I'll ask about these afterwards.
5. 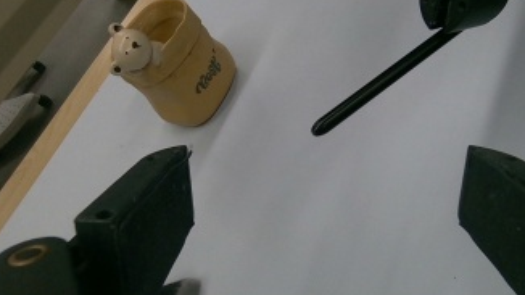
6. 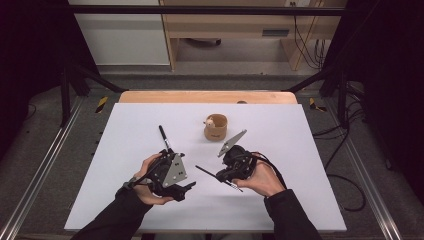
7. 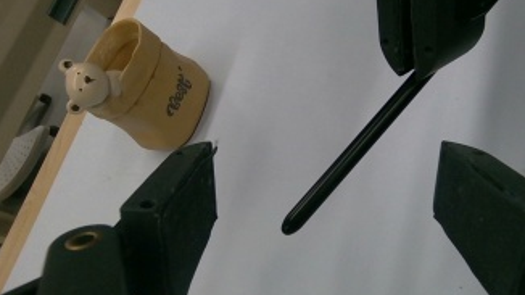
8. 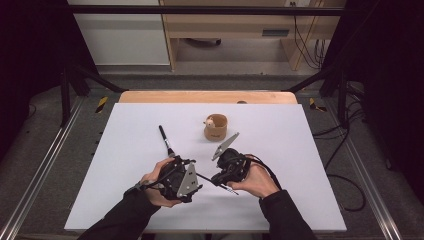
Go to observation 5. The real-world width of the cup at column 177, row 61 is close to 70 mm.
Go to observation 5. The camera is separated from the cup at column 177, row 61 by 264 mm.
